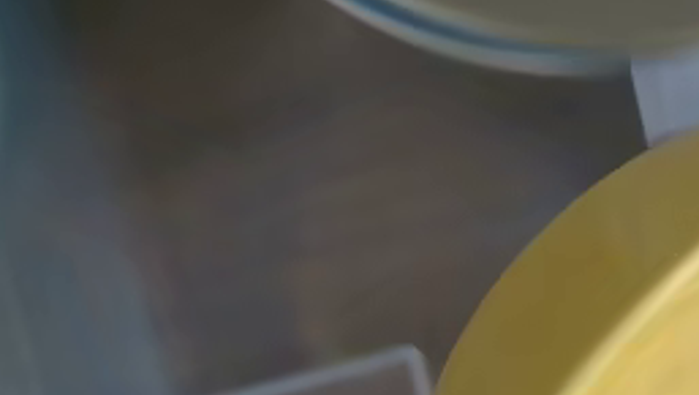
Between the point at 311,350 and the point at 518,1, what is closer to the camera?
the point at 518,1

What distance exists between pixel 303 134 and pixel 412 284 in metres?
0.050

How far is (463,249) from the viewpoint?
0.243 metres

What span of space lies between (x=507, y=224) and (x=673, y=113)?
0.056 meters

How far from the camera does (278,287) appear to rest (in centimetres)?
24.0

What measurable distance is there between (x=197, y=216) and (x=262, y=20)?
5.4 cm

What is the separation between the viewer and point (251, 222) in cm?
23.9

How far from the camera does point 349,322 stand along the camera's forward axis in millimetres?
242

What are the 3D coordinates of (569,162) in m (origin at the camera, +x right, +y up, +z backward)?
(0.062, 0.010, -0.244)

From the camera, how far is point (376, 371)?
0.799 ft

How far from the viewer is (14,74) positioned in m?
0.232

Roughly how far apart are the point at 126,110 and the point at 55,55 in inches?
0.87

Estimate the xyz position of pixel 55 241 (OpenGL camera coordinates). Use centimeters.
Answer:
(-7.6, -1.2, -23.6)

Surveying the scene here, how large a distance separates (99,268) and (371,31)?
0.095m

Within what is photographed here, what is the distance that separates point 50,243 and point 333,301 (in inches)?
2.96

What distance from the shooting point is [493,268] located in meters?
0.243

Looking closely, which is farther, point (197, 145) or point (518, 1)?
point (197, 145)

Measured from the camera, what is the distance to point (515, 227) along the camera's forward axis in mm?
244

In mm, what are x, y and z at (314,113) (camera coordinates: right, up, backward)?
(-9, 22, -238)

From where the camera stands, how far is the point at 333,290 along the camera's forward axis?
0.241 meters
